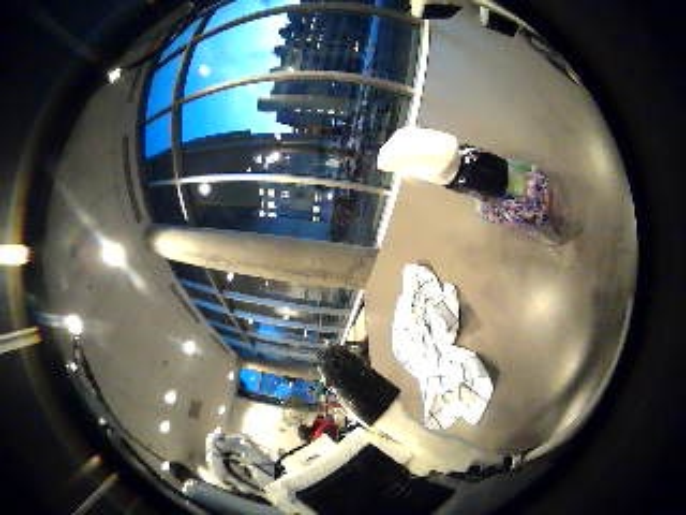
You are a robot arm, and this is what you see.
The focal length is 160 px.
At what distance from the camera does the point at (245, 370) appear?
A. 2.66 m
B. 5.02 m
B
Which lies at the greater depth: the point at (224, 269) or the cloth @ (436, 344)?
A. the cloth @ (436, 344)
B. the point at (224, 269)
B
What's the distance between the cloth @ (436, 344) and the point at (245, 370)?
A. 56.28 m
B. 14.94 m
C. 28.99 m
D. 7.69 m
D
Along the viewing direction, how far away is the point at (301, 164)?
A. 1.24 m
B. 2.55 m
B
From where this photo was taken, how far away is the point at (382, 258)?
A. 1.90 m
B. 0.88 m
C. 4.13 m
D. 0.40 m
B
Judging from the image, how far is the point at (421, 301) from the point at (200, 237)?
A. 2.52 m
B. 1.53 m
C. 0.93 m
A
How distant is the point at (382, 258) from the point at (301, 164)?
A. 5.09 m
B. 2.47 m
B
